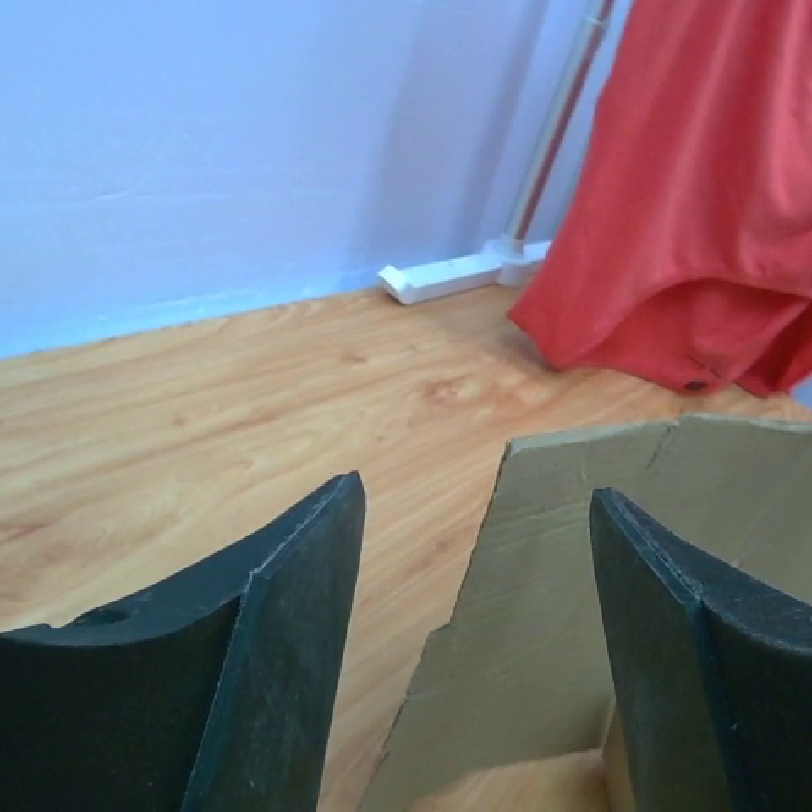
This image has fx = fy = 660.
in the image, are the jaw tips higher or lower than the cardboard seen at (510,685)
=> In the image, the jaw tips appear higher than the cardboard seen at (510,685).
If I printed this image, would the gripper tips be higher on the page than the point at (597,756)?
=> Yes.
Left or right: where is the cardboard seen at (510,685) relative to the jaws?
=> I'm going with right.
